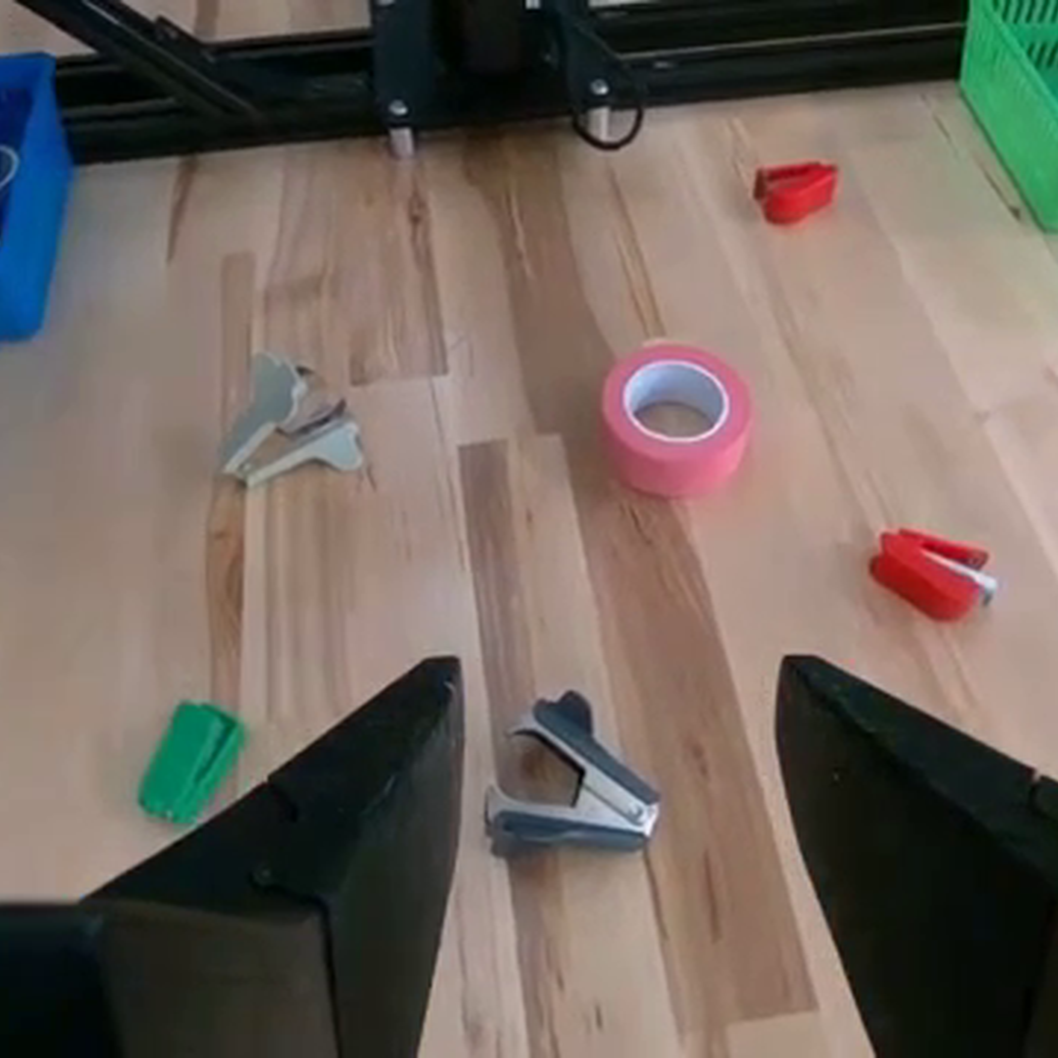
The pink tape roll or the small red stapler: which one is nearer the camera? -> the small red stapler
How wide is the small red stapler from the gripper's point of view? -> approximately 2.9 cm
I'm curious how long the small red stapler is. -> approximately 4.6 cm
what is distance of the grey stapler remover to the camera -> approximately 30.3 cm
